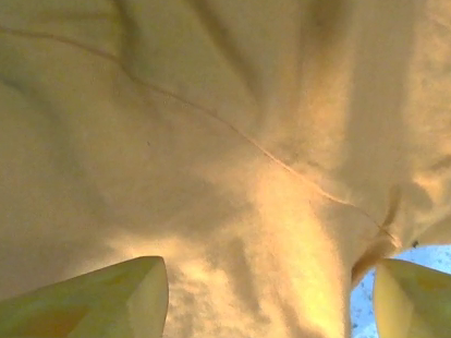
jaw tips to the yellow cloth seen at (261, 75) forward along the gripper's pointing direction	7.3 cm
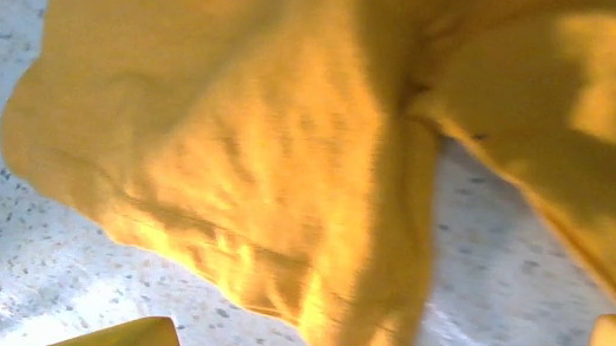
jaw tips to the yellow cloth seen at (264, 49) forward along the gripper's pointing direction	4.9 cm
